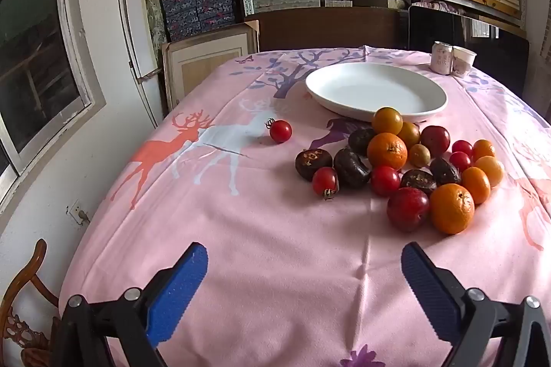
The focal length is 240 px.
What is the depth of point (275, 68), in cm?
58.0
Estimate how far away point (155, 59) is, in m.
1.181
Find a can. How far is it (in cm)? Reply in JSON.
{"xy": [441, 58], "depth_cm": 50.7}
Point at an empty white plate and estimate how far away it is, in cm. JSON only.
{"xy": [376, 91], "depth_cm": 42.0}
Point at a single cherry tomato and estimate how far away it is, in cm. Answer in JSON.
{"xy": [281, 130], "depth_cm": 30.5}
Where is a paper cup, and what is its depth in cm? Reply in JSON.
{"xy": [463, 60], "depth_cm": 48.2}
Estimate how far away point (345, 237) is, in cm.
20.0
